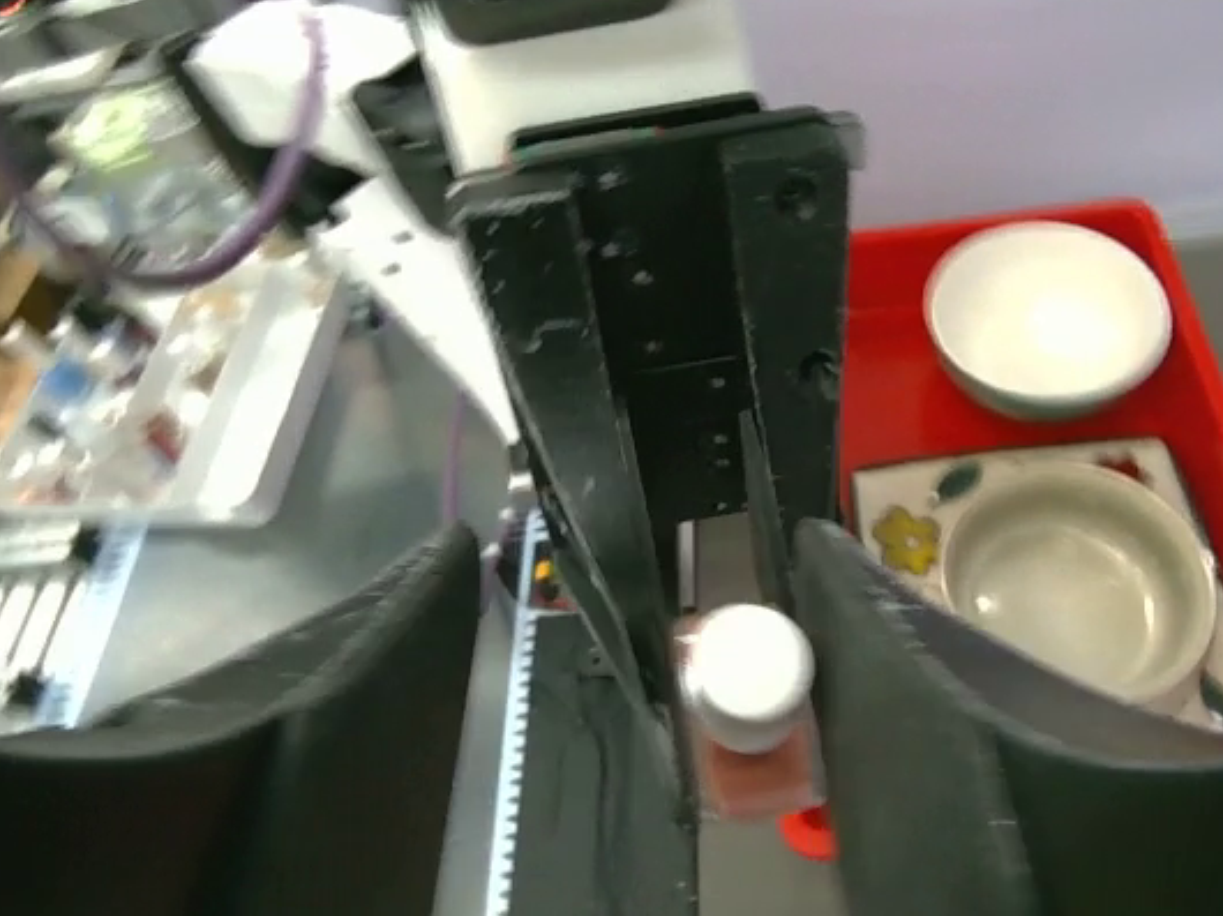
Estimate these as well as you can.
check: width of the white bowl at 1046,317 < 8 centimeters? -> no
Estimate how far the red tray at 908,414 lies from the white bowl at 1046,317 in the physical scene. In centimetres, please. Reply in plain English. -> Going straight from the white bowl at 1046,317 to the red tray at 908,414 covers 11.8 centimeters.
